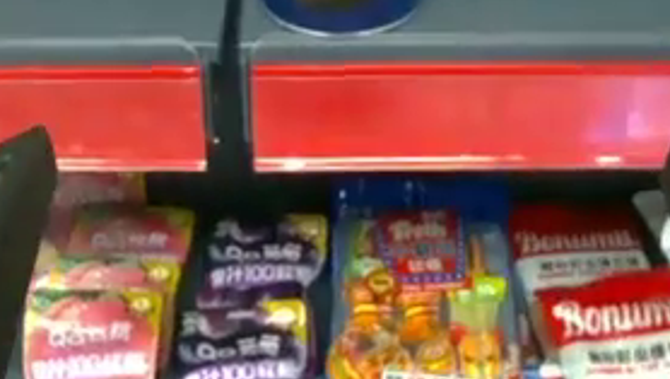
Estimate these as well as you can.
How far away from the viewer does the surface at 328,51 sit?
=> ~27.4 centimetres
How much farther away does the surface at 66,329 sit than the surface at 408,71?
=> ~33.6 centimetres
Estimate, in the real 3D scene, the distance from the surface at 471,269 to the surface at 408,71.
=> ~40.7 centimetres
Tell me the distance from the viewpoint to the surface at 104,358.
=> ~59.7 centimetres
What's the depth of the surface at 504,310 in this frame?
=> ~63.2 centimetres
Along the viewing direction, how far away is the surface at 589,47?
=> ~27.9 centimetres
